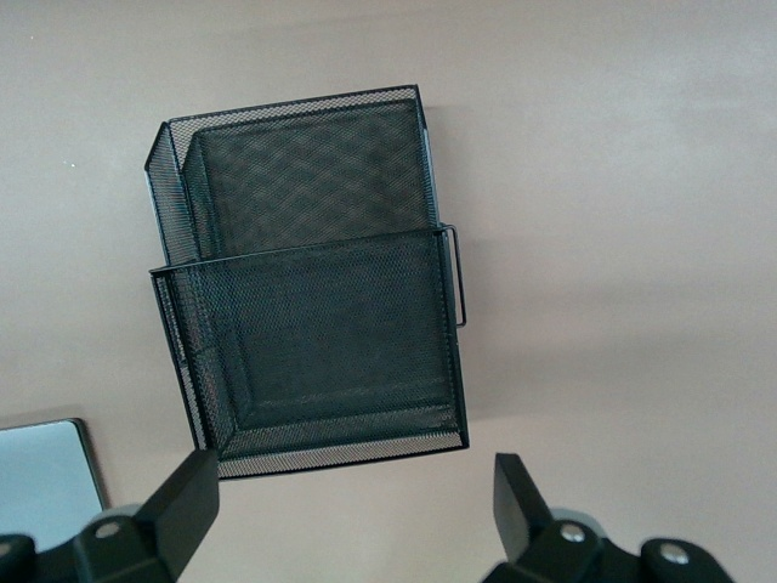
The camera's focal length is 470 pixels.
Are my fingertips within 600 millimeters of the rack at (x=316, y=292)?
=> yep
